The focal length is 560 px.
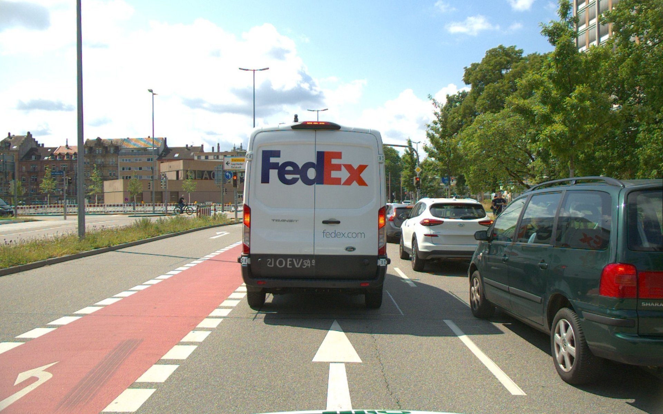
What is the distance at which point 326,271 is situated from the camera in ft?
23.6

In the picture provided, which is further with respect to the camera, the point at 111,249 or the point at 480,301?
the point at 111,249

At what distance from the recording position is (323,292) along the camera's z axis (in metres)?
8.29

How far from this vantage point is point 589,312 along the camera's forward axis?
4472 millimetres

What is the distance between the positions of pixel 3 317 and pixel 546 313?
6.61 metres

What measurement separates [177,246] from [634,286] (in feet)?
53.0

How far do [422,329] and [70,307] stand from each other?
196 inches

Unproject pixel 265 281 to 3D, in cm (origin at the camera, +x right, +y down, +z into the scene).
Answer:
(-91, 95, 715)

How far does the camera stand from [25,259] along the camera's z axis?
1260 cm

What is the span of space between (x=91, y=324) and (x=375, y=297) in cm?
376

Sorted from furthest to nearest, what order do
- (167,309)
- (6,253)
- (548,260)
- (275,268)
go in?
(6,253), (167,309), (275,268), (548,260)

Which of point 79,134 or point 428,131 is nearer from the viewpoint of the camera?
point 79,134

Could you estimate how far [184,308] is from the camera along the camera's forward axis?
8.09 m

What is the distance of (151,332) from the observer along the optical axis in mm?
6567

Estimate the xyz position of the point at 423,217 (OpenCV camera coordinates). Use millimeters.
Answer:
(1961, 298, 12685)

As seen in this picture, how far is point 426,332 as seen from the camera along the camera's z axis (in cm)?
676

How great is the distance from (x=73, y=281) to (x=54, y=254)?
3.59 m

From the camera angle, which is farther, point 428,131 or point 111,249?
point 428,131

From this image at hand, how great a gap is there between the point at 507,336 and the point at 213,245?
13998mm

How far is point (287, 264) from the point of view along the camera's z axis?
7262 millimetres

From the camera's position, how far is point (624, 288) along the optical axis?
4.20 metres

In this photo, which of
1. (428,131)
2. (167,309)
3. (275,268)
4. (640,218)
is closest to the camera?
(640,218)

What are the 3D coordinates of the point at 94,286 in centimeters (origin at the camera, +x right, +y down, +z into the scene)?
(-433, 141, 995)
